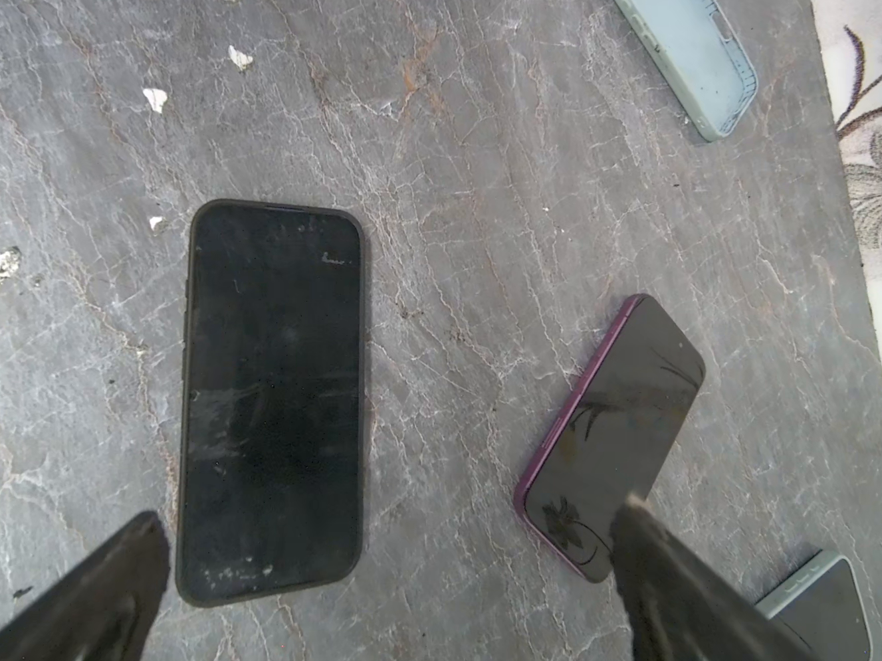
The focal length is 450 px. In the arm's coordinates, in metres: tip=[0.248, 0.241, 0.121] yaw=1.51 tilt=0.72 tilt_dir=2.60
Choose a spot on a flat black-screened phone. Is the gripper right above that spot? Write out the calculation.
Flat black-screened phone: at (272, 395)
Going straight down, the gripper lands at: (288, 447)
Offset right in the picture ≈ -0.007 m
Offset up in the picture ≈ 0.021 m
Picture right, in the arm's axes = (cos(yaw), sin(yaw)) = (cos(1.51), sin(1.51)) = (0.061, 0.998)
Picture up, in the arm's axes = (-sin(yaw), cos(yaw)) = (-0.998, 0.061)
Move = offset right × picture right + offset up × picture up = -0.007 × (0.061, 0.998) + 0.021 × (-0.998, 0.061) = (-0.021, -0.006) m
New position = tip + move = (0.248, 0.241) + (-0.021, -0.006) = (0.227, 0.235) m
Length of the move = √((-0.021)² + (-0.006)²) = 0.022 m
Lined up (within 0.02 m)? 0.022 ≥ 0.02, so no
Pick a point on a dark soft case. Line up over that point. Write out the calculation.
Dark soft case: at (192, 393)
Going straight down, the gripper lands at: (288, 447)
Offset right in the picture ≈ -0.038 m
Offset up in the picture ≈ 0.022 m
Picture right, in the arm's axes = (cos(yaw), sin(yaw)) = (cos(1.51), sin(1.51)) = (0.061, 0.998)
Picture up, in the arm's axes = (-sin(yaw), cos(yaw)) = (-0.998, 0.061)
Move = offset right × picture right + offset up × picture up = -0.038 × (0.061, 0.998) + 0.022 × (-0.998, 0.061) = (-0.024, -0.037) m
New position = tip + move = (0.248, 0.241) + (-0.024, -0.037) = (0.224, 0.204) m
Length of the move = √((-0.024)² + (-0.037)²) = 0.044 m
Lined up to begin with (within 0.02 m)? 0.044 ≥ 0.02, so no
